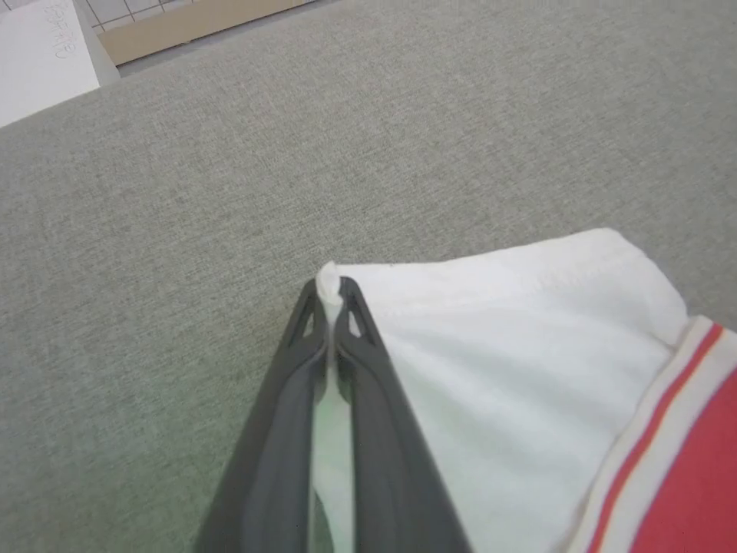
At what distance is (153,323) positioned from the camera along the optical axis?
0.389ft

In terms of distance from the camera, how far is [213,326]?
0.396 feet

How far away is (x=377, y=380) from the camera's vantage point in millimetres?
74

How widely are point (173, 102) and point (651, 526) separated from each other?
23.5cm

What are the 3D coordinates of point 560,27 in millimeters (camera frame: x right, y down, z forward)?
(100, -130, 199)

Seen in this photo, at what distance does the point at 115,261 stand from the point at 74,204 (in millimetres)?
34

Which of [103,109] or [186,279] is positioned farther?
[103,109]

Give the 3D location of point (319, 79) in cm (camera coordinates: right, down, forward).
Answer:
(-2.2, -9.2, 16.8)

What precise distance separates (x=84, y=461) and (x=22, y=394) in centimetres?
3.2

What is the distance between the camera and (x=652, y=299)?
14.3 centimetres

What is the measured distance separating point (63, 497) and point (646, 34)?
1.060ft

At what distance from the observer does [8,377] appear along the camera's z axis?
10.6 centimetres

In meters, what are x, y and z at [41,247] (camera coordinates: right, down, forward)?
(-0.123, -0.011, 0.124)

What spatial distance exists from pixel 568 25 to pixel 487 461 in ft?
0.705

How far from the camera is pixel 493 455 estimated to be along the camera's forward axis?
0.120 meters

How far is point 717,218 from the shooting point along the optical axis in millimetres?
162

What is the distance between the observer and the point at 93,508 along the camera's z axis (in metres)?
0.099

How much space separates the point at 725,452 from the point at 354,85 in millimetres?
192

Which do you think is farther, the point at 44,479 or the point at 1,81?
the point at 1,81

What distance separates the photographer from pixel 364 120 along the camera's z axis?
16.0 centimetres

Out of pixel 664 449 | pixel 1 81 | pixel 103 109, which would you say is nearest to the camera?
pixel 664 449

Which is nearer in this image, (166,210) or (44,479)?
(44,479)

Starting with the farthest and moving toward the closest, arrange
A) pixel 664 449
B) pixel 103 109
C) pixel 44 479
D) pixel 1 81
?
pixel 1 81, pixel 103 109, pixel 664 449, pixel 44 479
